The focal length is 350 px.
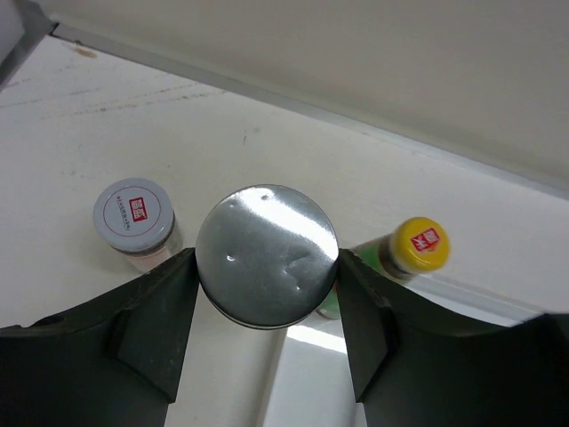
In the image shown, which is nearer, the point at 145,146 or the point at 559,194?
the point at 145,146

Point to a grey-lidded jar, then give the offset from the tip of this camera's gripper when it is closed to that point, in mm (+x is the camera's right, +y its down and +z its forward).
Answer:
(133, 213), offset (-112, -20, 130)

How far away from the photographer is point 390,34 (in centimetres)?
36.5

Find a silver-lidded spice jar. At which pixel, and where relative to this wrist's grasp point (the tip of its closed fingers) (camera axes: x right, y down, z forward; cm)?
[267,253], offset (0.1, -0.3, -1.8)

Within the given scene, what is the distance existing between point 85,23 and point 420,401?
57.8 centimetres

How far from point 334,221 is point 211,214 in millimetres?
292

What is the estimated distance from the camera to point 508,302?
1.339 feet

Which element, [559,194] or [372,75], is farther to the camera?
[559,194]

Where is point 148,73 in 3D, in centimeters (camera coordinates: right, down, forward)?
(-17.0, -19.1, 45.2)

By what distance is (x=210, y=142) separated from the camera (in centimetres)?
42.7

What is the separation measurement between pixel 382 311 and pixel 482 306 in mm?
391

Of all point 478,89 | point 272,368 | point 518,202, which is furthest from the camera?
point 518,202

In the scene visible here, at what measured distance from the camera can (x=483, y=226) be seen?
44.5 cm

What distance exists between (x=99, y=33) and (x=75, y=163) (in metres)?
0.207

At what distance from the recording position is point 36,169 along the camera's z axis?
1.243ft

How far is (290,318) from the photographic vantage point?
0.128 metres

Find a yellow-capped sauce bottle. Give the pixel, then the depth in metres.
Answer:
(418, 248), 0.199 metres

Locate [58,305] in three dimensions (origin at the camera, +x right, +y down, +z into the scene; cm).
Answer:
(-21.2, 8.4, 33.1)

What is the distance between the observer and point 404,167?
0.460 metres

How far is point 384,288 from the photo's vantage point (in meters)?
0.097
